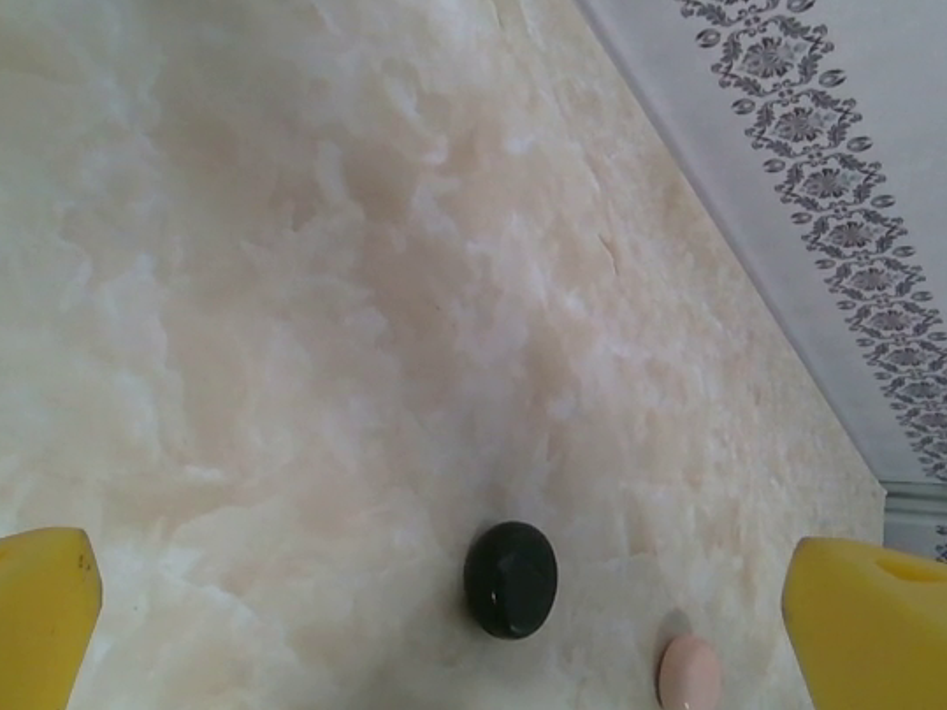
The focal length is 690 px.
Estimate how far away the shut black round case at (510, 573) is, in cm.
28.0
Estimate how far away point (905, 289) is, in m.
0.561
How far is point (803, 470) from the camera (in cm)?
60.3
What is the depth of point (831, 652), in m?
0.080
